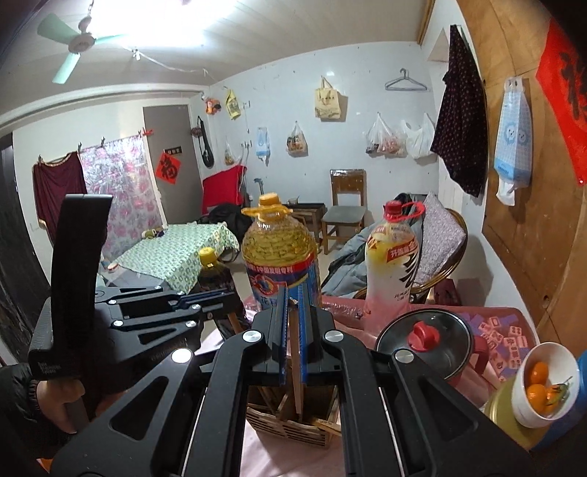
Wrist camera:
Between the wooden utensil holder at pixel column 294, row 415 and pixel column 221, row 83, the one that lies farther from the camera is pixel column 221, row 83.
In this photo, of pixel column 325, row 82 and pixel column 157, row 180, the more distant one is pixel column 157, row 180.
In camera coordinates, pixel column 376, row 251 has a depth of 38 cm.
